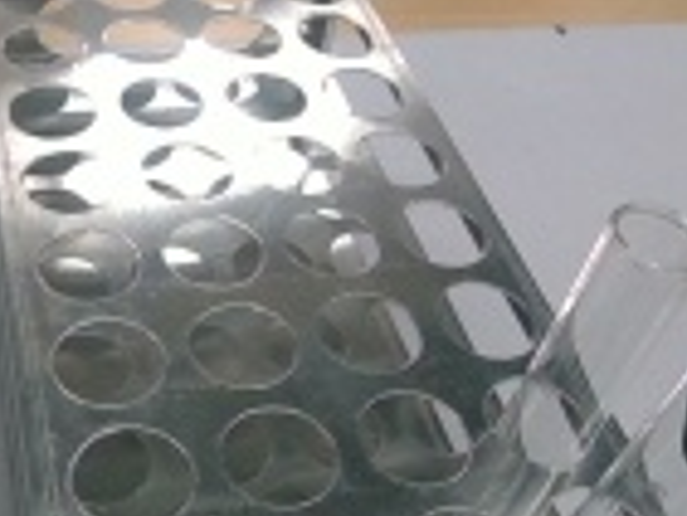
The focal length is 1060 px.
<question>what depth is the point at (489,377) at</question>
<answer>18.9 cm from the camera.</answer>
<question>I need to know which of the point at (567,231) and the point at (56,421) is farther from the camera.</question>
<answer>the point at (567,231)</answer>
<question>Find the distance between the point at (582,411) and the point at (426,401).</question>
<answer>approx 2.6 cm</answer>
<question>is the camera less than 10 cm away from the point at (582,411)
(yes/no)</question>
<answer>No</answer>
